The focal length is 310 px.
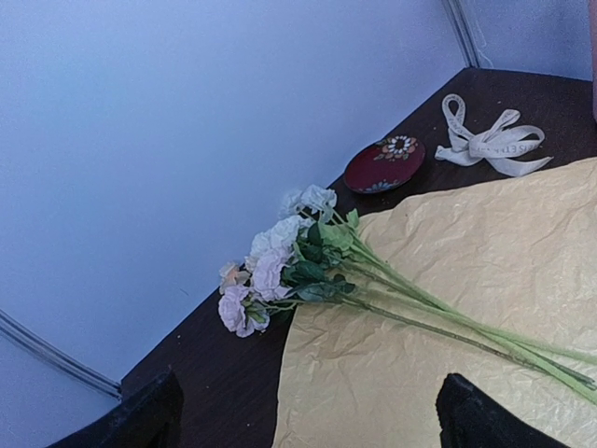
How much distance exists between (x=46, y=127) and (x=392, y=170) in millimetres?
588

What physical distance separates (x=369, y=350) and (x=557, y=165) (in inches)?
14.24

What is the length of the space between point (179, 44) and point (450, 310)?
21.01 inches

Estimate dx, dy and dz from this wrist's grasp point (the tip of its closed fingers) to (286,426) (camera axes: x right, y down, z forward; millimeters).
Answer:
(-24, 171, 226)

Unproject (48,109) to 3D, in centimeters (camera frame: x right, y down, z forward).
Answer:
(-40.5, -19.4, 35.0)

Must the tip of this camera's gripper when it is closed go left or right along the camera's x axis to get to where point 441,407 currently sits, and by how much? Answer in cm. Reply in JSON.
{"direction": "right", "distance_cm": 4.4}

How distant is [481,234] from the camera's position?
348 mm

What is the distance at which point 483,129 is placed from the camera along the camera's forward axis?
47.3 cm

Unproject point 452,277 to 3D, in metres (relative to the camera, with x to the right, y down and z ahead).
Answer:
(0.170, 0.051, 0.337)

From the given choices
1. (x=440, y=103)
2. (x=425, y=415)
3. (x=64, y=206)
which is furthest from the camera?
(x=440, y=103)

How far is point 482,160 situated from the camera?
428 mm

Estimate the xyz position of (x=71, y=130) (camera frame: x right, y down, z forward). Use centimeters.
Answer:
(-37.1, -16.3, 38.1)

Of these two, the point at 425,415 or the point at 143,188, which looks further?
the point at 143,188

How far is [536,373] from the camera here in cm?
21.6

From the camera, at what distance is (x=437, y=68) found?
0.635m

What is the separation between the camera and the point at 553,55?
1.525ft

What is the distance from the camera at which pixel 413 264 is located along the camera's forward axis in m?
0.379

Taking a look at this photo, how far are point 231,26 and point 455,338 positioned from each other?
1.797 ft

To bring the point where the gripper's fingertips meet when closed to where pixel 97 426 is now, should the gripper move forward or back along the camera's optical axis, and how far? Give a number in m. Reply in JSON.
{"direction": "back", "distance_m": 0.037}

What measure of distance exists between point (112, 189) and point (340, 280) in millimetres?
391

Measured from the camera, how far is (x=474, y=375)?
0.823 ft

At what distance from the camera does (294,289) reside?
1.274 ft

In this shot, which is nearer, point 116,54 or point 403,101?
point 116,54

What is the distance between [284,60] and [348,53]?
13.3 centimetres

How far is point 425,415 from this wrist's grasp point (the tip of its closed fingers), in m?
0.227

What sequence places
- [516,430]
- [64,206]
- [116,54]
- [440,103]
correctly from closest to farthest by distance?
1. [516,430]
2. [116,54]
3. [64,206]
4. [440,103]

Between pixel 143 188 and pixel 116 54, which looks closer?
pixel 116 54
